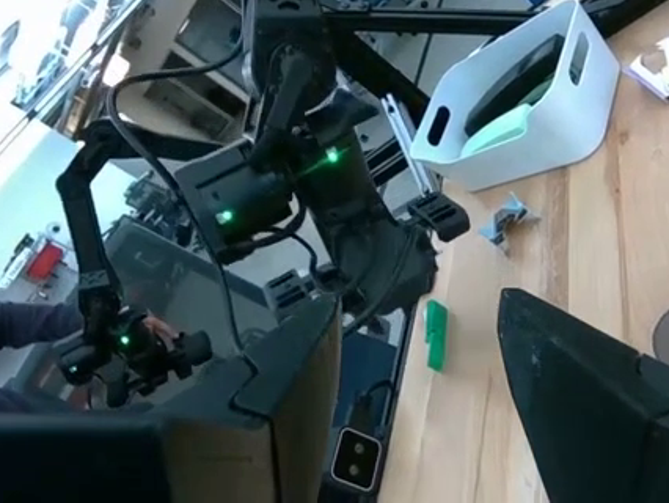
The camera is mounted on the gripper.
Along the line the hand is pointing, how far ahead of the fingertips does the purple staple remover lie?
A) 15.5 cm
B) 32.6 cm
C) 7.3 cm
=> B
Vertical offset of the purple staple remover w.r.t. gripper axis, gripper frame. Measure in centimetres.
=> up: 1.9 cm
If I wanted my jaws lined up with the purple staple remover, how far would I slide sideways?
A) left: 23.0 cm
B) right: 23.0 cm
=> B
